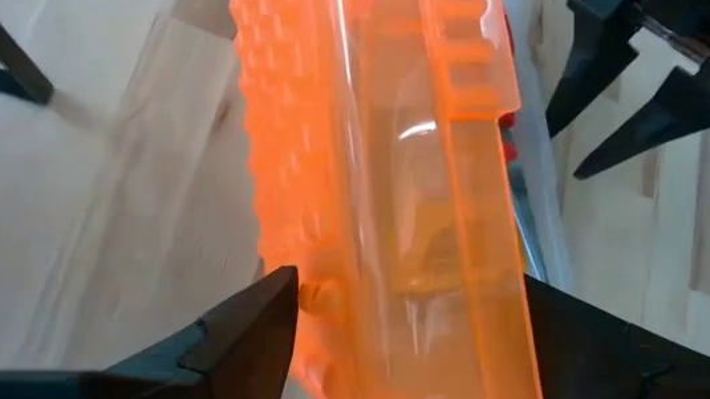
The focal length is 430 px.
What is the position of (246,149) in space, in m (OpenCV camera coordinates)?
(-0.058, -0.027, 0.233)

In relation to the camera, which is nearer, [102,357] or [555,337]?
[555,337]

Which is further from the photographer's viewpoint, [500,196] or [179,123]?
[179,123]

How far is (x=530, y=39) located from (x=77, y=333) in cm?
32.7

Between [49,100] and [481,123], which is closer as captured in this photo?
[481,123]

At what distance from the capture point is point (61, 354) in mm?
191

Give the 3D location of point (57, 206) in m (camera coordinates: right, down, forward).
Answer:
(-0.138, 0.003, 0.202)

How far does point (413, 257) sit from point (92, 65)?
0.693 feet

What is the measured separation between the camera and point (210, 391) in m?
0.058

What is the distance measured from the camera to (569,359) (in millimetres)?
74

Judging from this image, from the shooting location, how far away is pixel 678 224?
1.051 ft

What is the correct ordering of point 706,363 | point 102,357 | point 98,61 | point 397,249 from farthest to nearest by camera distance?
point 98,61 > point 102,357 > point 397,249 > point 706,363

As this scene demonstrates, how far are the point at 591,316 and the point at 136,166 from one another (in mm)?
209

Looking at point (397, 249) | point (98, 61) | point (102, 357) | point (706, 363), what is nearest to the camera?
point (706, 363)

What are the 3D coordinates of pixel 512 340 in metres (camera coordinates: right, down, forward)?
(0.030, 0.026, 0.079)

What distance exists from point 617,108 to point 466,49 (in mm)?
296

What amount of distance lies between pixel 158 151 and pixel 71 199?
45 millimetres

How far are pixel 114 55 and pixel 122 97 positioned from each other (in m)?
0.023

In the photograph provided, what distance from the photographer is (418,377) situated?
79 millimetres

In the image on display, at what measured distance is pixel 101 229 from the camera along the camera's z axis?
0.205 m

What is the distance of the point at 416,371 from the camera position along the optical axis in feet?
0.258

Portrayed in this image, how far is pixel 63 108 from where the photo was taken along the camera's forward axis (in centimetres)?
21.0

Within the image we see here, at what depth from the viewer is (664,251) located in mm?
311
